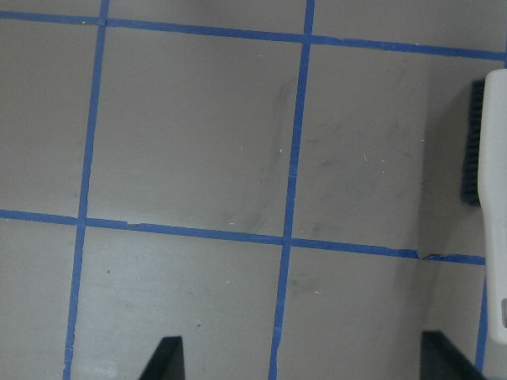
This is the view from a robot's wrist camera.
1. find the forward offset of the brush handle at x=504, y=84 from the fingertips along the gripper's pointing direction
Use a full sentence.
The brush handle at x=504, y=84 lies ahead of the gripper tips, along the gripper axis, by 10.1 inches.
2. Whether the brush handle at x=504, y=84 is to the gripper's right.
Yes.
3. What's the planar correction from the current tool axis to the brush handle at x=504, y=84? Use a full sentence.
The in-plane displacement from the gripper axis to the brush handle at x=504, y=84 amounts to 8.9 inches right and 6.1 inches up.
